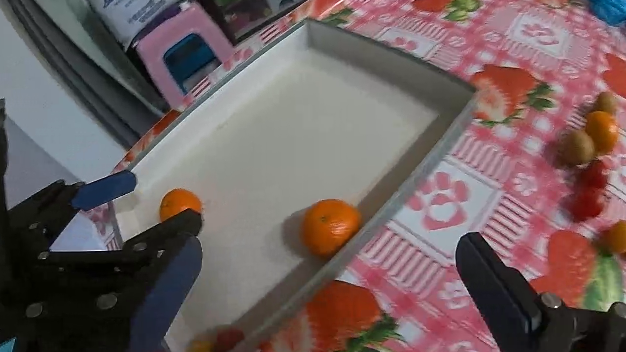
If I tell you to grab whichever is farther right in the image, which do you take, the kiwi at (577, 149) or the fruit at (330, 223)?
the kiwi
In top-left-origin pixel coordinates, would checking whether the y of the kiwi is below the y of the fruit at (330, 223) numerically return true?
yes
If I'm facing the camera, should I look to my right or left of the kiwi to find the tangerine at (175, 200)?
right
Numbering them 1 and 2 from the left in this photo, which gets number 1, the tangerine at (175, 200) or the red tomato at (585, 181)?
the tangerine
Would sliding the red tomato at (585, 181) rightward in the image start closing the horizontal gap to the fruit at (330, 223)?
no
